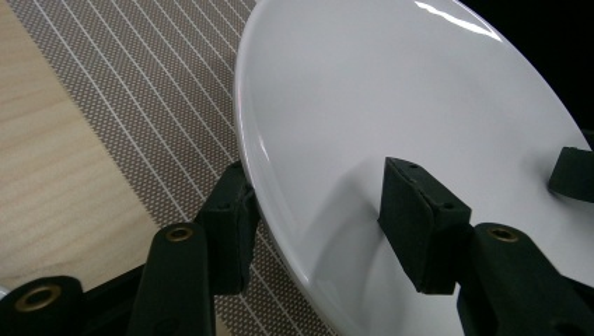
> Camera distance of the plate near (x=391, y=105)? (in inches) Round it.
5 inches
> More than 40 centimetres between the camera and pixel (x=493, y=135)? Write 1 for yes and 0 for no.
0
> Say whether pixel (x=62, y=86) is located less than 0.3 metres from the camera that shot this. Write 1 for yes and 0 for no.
1
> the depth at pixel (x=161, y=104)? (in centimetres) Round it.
17 centimetres
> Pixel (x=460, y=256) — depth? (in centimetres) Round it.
7 centimetres
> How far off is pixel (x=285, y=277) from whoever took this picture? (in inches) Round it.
6 inches
